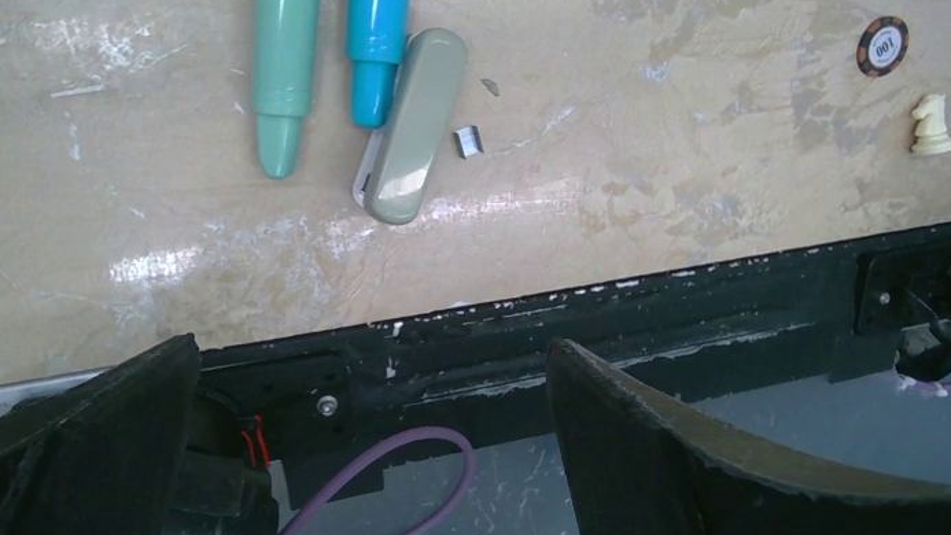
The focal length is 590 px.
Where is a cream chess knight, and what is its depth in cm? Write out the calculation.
Location: (931, 125)
Endpoints: (933, 93), (933, 154)
Size in the image = 154 - 93 = 61 px
Real size: about 4.3 cm
Depth = focal length * real size / size in the image = 590 * 4.3 / 61 = 41.6 cm
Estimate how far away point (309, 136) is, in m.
0.339
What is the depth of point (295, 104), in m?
0.304
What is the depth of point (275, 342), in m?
0.374
